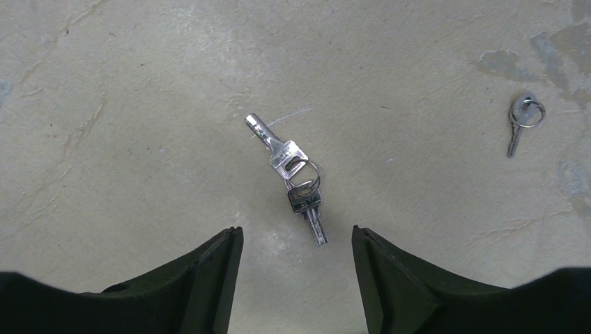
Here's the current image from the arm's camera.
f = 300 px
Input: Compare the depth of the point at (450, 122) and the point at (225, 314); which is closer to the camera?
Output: the point at (225, 314)
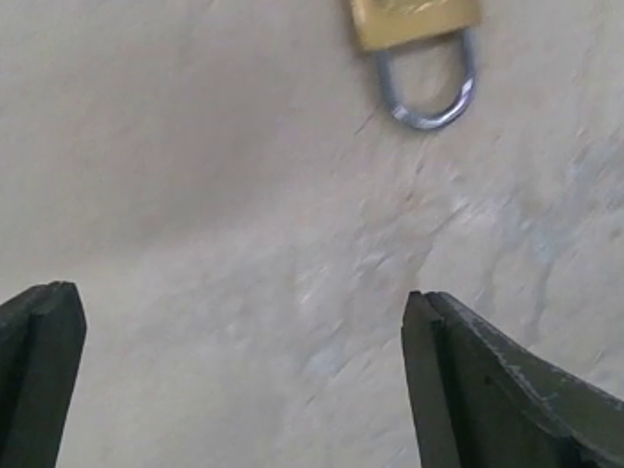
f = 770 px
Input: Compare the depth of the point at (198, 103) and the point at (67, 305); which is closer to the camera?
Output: the point at (67, 305)
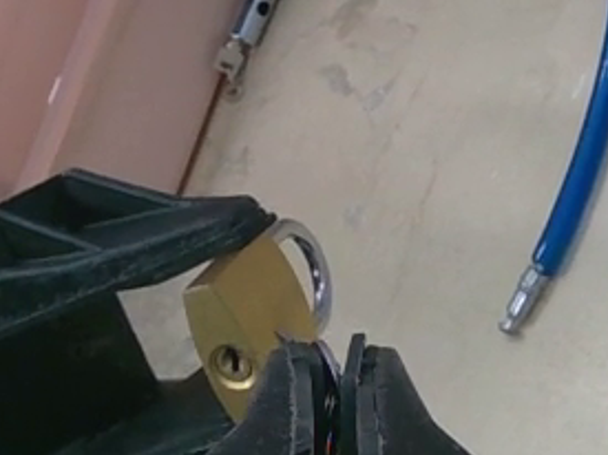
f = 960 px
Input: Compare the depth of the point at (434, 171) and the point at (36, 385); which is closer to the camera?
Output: the point at (36, 385)
